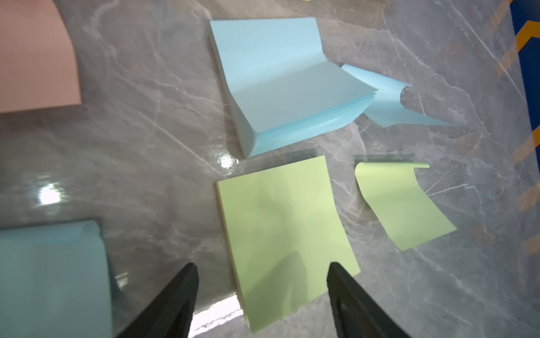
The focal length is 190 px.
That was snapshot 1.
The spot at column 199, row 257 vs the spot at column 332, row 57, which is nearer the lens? spot at column 199, row 257
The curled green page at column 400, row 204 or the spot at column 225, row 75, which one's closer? spot at column 225, row 75
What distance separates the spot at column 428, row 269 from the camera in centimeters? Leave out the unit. 18.2
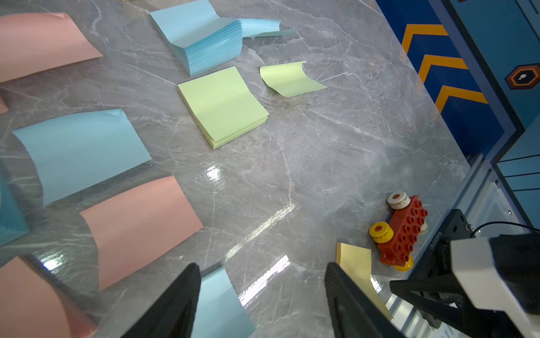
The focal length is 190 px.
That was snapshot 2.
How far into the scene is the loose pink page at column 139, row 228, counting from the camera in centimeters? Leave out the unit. 17.0
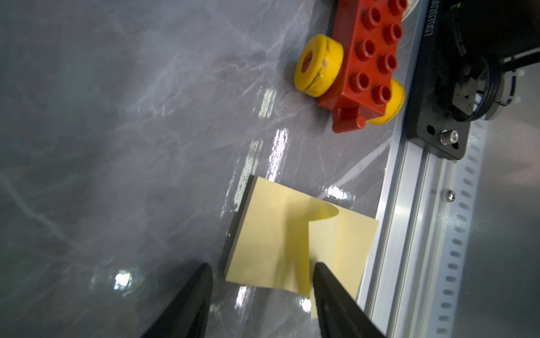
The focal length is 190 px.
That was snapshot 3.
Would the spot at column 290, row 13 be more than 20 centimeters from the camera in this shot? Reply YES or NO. NO
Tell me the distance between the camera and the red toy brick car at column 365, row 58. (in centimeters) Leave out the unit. 9.5
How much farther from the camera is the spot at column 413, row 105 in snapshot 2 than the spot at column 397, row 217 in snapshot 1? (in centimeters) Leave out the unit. 24.7
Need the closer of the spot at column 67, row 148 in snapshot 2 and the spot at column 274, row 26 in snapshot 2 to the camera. spot at column 67, row 148 in snapshot 2
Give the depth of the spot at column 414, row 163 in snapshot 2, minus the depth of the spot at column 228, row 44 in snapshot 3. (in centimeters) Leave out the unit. 25.0
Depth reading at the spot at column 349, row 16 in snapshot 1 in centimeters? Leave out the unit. 16.5
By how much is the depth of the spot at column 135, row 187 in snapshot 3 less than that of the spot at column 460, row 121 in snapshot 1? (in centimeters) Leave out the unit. 13.3
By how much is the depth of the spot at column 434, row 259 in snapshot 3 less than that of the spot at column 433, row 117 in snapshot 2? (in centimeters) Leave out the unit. 24.4
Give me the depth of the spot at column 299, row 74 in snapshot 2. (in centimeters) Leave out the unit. 28.9
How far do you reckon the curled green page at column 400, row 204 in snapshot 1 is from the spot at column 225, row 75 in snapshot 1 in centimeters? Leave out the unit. 16.3
